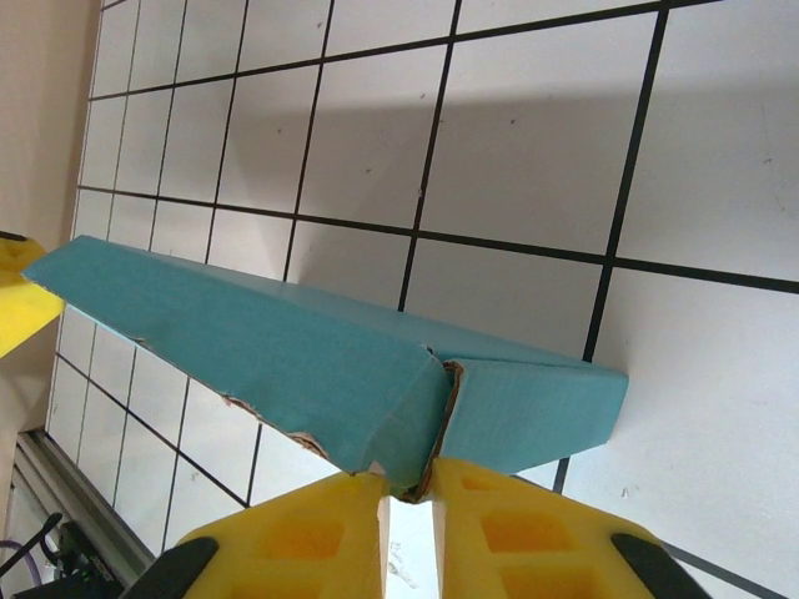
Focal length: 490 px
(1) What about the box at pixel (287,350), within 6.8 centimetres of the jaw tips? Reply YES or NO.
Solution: YES.
